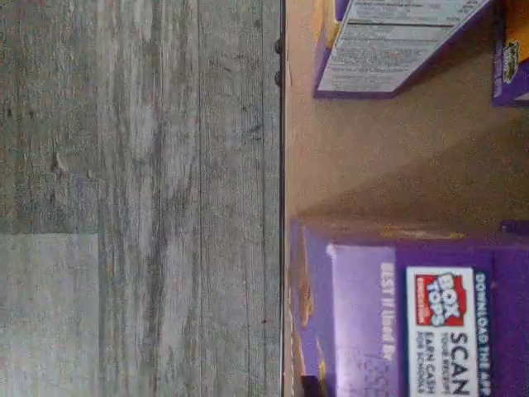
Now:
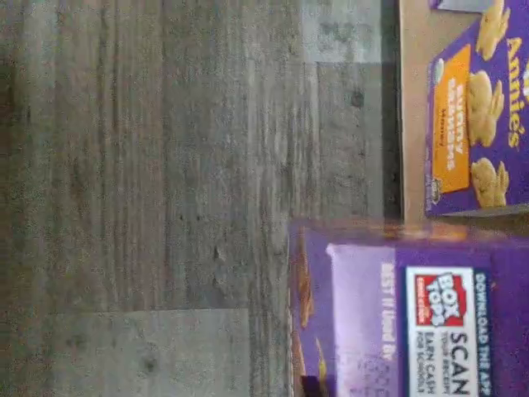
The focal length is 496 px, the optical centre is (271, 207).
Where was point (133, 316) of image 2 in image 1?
out of view
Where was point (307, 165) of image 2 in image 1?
[180, 42]
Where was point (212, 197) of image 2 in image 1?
[49, 85]
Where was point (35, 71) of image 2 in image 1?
out of view
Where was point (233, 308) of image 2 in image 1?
[78, 233]
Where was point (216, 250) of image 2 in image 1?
[54, 157]
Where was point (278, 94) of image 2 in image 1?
out of view
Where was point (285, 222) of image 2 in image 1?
[149, 118]
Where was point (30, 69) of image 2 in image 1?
out of view
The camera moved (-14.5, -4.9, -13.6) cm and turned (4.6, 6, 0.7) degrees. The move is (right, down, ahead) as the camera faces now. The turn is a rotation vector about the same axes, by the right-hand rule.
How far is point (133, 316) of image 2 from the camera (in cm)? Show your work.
Same point in image 1: out of view, so can't triangulate
Depth by eye ≈ 48.3 cm
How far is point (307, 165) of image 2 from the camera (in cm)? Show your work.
Same point in image 1: (180, 42)
Lens distortion: small
Without the rotation = (180, 42) rotated by (-4.6, -6, -0.7) degrees = (126, 83)
Parallax in x = 126 - 307 = -181 px
Pixels from centre = 126 - 271 = -145 px
Depth = (focal length × move right - pixels from centre × move ahead) / parallax = (496 × (-14.5) - (-145) × (-13.6)) / (-181) = (-7192 - 1972) / (-181) = -9164 / (-181) = 50.6 cm
